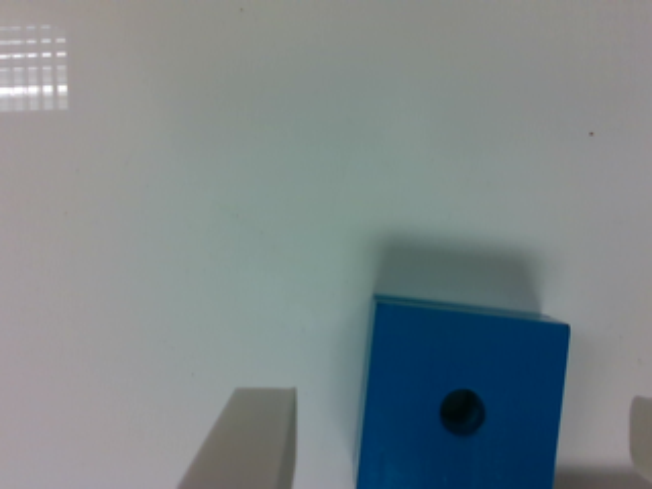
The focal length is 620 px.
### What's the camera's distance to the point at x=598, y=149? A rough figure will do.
~0.27 metres

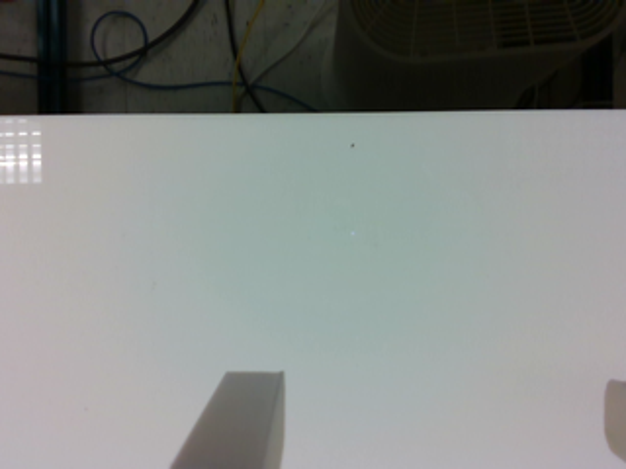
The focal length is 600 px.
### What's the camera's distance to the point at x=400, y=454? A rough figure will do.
~0.35 metres

